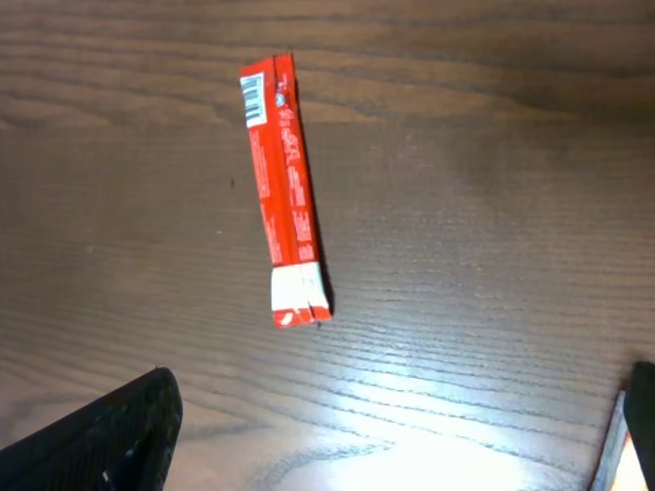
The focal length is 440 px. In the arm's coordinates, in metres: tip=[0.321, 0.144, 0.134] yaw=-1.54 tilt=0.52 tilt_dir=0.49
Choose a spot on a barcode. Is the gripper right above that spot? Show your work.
Barcode: pixel (251, 82)
Spot straight below the gripper: (462, 318)
Offset right in the image ≈ -0.123 m
Offset up in the image ≈ 0.134 m
Image right, in the arm's axes = (cos(yaw), sin(yaw)) = (cos(-1.54), sin(-1.54)) = (0.031, -1.000)
Image up, in the arm's axes = (-sin(yaw), cos(yaw)) = (1.000, 0.031)
Move = offset right × image right + offset up × image up = -0.123 × (0.031, -1.000) + 0.134 × (1.000, 0.031) = (0.130, 0.127) m
New position = tip + move = (0.321, 0.144) + (0.130, 0.127) = (0.451, 0.271) m
Length of the move = √(0.130² + 0.127²) = 0.182 m
Lined up (within 0.02 m)? 0.182 ≥ 0.02, so no
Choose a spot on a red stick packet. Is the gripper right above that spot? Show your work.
Red stick packet: pixel (299, 304)
Spot straight below the gripper: (462, 318)
Offset right in the image ≈ -0.093 m
Offset up in the image ≈ 0.004 m
Image right, in the arm's axes = (cos(yaw), sin(yaw)) = (cos(-1.54), sin(-1.54)) = (0.031, -1.000)
Image up, in the arm's axes = (-sin(yaw), cos(yaw)) = (1.000, 0.031)
Move = offset right × image right + offset up × image up = -0.093 × (0.031, -1.000) + 0.004 × (1.000, 0.031) = (0.001, 0.093) m
New position = tip + move = (0.321, 0.144) + (0.001, 0.093) = (0.322, 0.237) m
Length of the move = √(0.001² + 0.093²) = 0.093 m
Lined up (within 0.02 m)? 0.093 ≥ 0.02, so no
